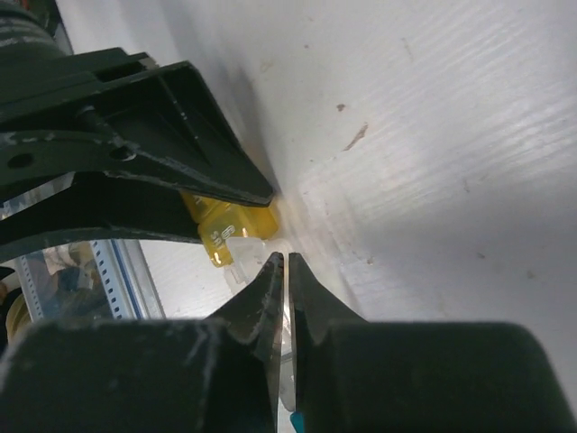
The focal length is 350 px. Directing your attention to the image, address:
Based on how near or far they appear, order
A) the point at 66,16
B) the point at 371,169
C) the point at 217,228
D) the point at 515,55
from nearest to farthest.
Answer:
the point at 515,55 → the point at 371,169 → the point at 217,228 → the point at 66,16

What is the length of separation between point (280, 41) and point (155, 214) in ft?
0.38

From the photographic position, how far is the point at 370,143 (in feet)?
0.51

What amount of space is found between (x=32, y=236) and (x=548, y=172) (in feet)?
0.68

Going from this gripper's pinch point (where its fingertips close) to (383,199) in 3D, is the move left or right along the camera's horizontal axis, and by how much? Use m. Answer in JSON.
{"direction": "right", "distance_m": 0.043}

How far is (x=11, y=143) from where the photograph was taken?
0.10m

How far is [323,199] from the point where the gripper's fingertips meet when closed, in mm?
42

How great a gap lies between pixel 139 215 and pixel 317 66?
12.1cm

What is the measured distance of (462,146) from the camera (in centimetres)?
13.0

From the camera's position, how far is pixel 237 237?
0.606 ft

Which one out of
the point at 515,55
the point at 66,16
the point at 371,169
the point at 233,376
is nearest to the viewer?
the point at 233,376

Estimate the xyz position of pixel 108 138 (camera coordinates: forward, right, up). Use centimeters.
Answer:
(12.8, -6.7, 3.0)

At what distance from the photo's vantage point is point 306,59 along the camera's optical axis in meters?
0.17

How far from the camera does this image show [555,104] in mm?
110

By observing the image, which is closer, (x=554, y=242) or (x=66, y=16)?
(x=554, y=242)

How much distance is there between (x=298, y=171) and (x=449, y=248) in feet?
0.27

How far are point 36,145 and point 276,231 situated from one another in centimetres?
11.5

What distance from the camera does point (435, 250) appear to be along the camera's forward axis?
14.3 cm

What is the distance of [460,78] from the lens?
0.415 ft

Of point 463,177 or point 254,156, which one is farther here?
point 254,156

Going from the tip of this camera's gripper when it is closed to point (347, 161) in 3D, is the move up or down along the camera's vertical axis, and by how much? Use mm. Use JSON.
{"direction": "up", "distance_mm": 44}

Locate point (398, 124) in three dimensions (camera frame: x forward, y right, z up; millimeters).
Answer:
(144, 45, 39)

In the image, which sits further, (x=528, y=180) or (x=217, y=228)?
(x=217, y=228)

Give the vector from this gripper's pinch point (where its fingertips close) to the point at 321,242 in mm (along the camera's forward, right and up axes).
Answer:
(32, 18, 6)

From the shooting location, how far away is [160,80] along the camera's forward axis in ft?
0.51

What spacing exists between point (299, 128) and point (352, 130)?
0.03m

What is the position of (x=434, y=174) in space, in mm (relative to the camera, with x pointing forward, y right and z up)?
(138, 57, 18)
